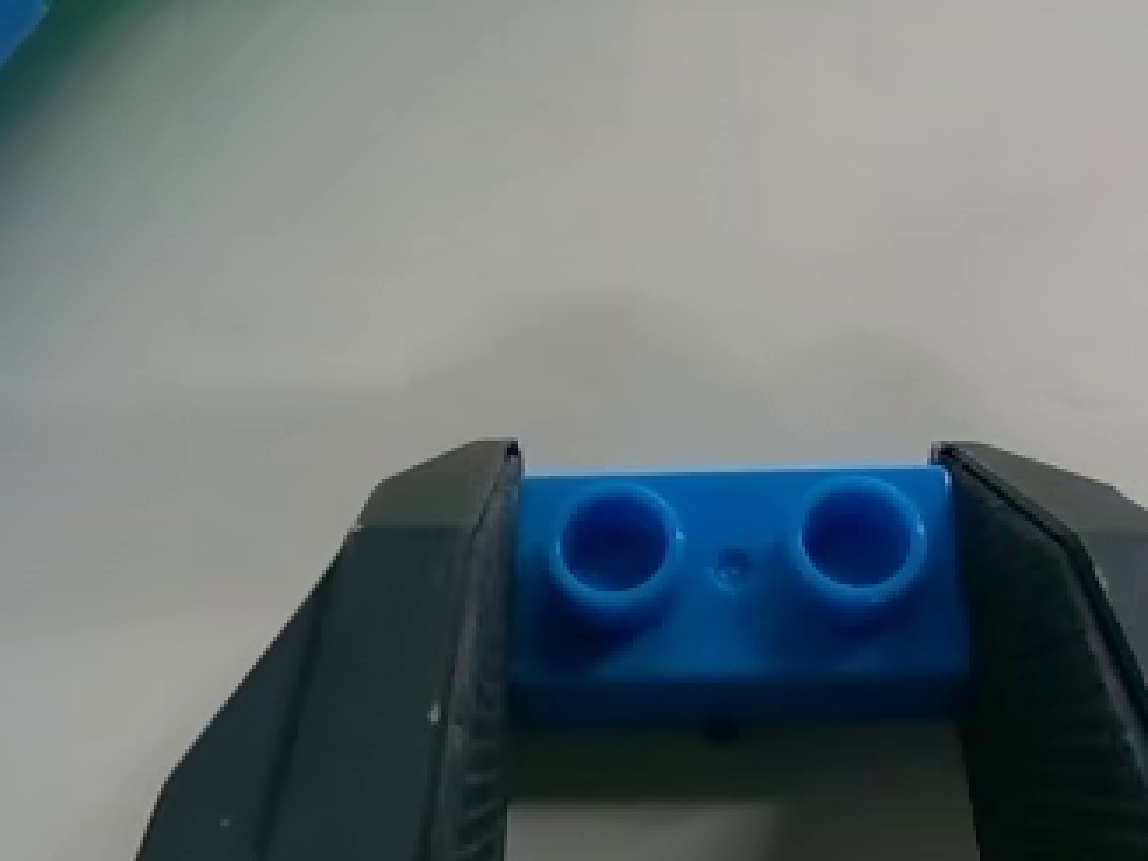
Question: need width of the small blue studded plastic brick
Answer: 1.7cm

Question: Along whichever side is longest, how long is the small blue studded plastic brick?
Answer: 3.2cm

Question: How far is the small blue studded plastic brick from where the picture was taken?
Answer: 9.4cm

